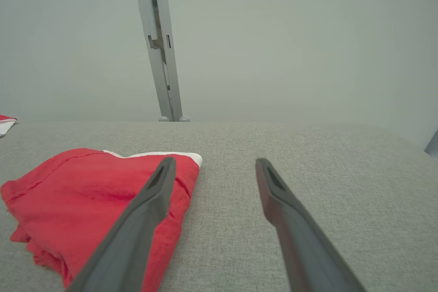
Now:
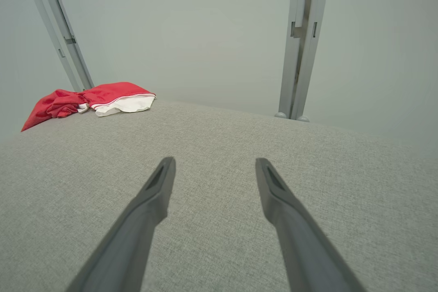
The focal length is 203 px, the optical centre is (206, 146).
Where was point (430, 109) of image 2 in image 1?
[267, 96]
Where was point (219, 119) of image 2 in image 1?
[80, 133]
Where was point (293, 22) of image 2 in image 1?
[149, 35]
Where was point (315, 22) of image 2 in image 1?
[167, 35]
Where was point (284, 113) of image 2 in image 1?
[166, 117]
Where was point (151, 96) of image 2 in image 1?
[10, 121]
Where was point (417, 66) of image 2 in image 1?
[249, 64]
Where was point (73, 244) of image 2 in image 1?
out of view
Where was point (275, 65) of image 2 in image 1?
[145, 74]
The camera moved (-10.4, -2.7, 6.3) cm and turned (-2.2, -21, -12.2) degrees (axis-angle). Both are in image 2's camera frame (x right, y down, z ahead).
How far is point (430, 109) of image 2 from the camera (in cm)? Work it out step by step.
In image 1: (267, 96)
Lens distortion: too large to triangulate
Depth by eye: about 47.5 cm
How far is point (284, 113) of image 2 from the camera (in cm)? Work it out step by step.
In image 1: (166, 117)
Lens distortion: small
With the camera's turn undone = (166, 117) rotated by (2.2, 21, 12.2) degrees = (249, 109)
Shift in x = 249 - 284 = -35 px
Pixels from centre = 249 - 206 = 43 px
Depth = (focal length * move right - pixels from centre * move ahead) / shift = (203 * (-10.4) - 43 * 6.3) / (-35) = (-2111.2 - 270.9) / (-35) = -2382.1 / (-35) = 68.1 cm
